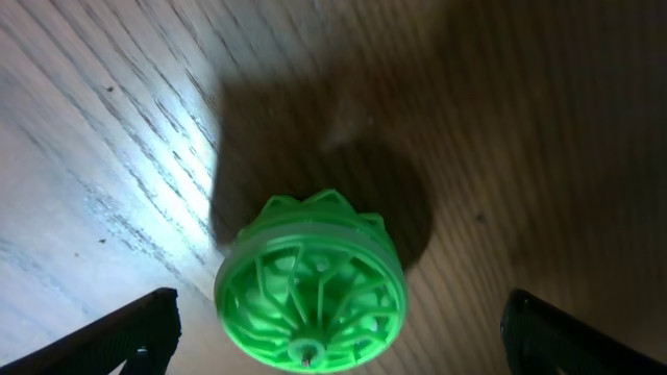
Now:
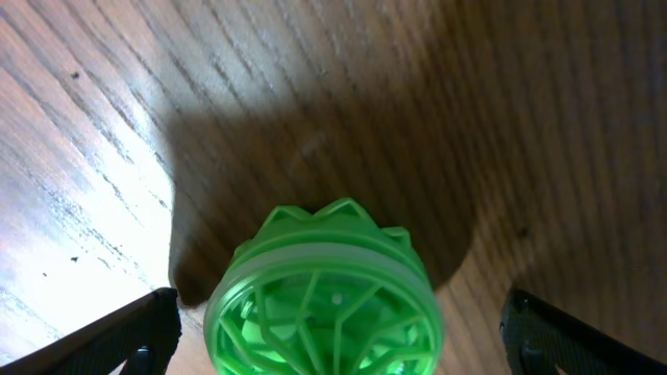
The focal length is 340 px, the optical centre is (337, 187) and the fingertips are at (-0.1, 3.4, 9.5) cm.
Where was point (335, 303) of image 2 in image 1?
[319, 270]
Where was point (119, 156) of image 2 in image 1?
[143, 154]
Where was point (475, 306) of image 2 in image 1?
[441, 281]
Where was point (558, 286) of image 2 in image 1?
[509, 263]
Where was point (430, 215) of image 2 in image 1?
[400, 203]
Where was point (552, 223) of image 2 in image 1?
[501, 209]
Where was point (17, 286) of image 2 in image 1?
[52, 265]
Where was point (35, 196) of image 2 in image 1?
[72, 188]
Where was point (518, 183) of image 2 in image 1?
[471, 176]
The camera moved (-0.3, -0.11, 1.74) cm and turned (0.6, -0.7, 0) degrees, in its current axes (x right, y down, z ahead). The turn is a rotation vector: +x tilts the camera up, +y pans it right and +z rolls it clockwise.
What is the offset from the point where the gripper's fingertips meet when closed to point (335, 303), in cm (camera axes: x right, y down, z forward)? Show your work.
In image 1: (319, 270)
Lens distortion: small
Corrected for the turn = (319, 270) rotated by (-0.6, 0.7, 0) degrees = (323, 274)
Shift in y = 274 - 303 = -29 px
Pixels from centre = 274 - 187 = 87 px
Depth = (focal length * move down - pixels from centre * move ahead) / shift = (340 * (-0.11) - 87 * 1.74) / (-29) = (-37.4 - 151.38) / (-29) = -188.78 / (-29) = 6.5 cm
Right of the camera = (x - centre x) * depth / focal length = (335 - 337) * 6.5 / 340 = 0.0 cm
Down from the camera = (y - centre y) * depth / focal length = (303 - 187) * 6.5 / 340 = 2.2 cm
Offset = (right, down, depth) - fingertips = (0.0, 2.2, 6.5) - (-0.1, 3.4, 9.5) = (0.1, -1.2, -3.0) cm
Would closing now pinch that exact spot? no
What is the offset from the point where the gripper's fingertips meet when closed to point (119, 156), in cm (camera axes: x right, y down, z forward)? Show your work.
In image 1: (143, 154)
Lens distortion: small
Corrected for the turn = (143, 154) rotated by (-0.6, 0.7, 0) degrees = (149, 158)
Shift in x = 149 - 119 = 30 px
Pixels from centre = 149 - 337 = -188 px
Depth = (focal length * move right - pixels from centre * move ahead) / shift = (340 * (-0.3) - (-188) * 1.74) / 30 = (-102 - (-327.12)) / 30 = 225.12 / 30 = 7.5 cm
Right of the camera = (x - centre x) * depth / focal length = (119 - 337) * 7.5 / 340 = -4.8 cm
Down from the camera = (y - centre y) * depth / focal length = (156 - 187) * 7.5 / 340 = -0.7 cm
Offset = (right, down, depth) - fingertips = (-4.8, -0.7, 7.5) - (-0.1, 3.4, 9.5) = (-4.7, -4.1, -2.0) cm
Would closing now pinch that exact spot? no
